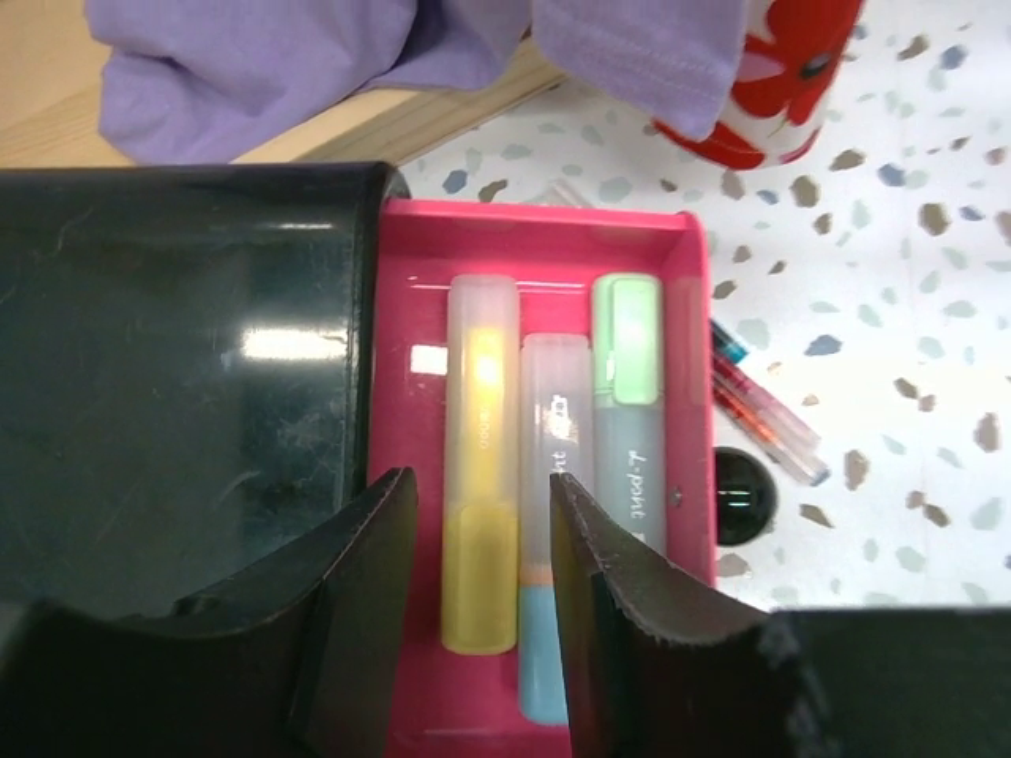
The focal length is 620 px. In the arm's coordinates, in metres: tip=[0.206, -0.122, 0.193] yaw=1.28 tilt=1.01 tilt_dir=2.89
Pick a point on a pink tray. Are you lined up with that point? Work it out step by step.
Pink tray: pixel (454, 701)
Where the gripper would land if lowered straight down: (495, 486)
Error right in the image ≈ -0.014 m
Error up in the image ≈ -0.067 m
Image right, in the arm's axes = (cos(yaw), sin(yaw)) = (cos(1.28), sin(1.28)) = (0.287, 0.958)
Image up, in the arm's axes = (-sin(yaw), cos(yaw)) = (-0.958, 0.287)
Move = error right * image right + error up * image up = -0.014 * (0.287, 0.958) + (-0.067) * (-0.958, 0.287) = (0.060, -0.033) m
Goal = tip + move = (0.206, -0.122) + (0.060, -0.033) = (0.266, -0.155) m
Distance to move = sqrt(0.060^2 + (-0.033)^2) = 0.068 m
Lined up (within 0.02 m)? 0.068 >= 0.02, so no
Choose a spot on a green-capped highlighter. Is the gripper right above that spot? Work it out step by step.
Green-capped highlighter: pixel (629, 466)
Where the gripper would land if lowered straight down: (495, 486)
Error right in the image ≈ 0.041 m
Error up in the image ≈ 0.006 m
Image right, in the arm's axes = (cos(yaw), sin(yaw)) = (cos(1.28), sin(1.28)) = (0.287, 0.958)
Image up, in the arm's axes = (-sin(yaw), cos(yaw)) = (-0.958, 0.287)
Move = error right * image right + error up * image up = 0.041 * (0.287, 0.958) + 0.006 * (-0.958, 0.287) = (0.006, 0.041) m
Goal = tip + move = (0.206, -0.122) + (0.006, 0.041) = (0.212, -0.081) m
Distance to move = sqrt(0.006^2 + 0.041^2) = 0.041 m
Lined up (within 0.02 m)? 0.041 >= 0.02, so no
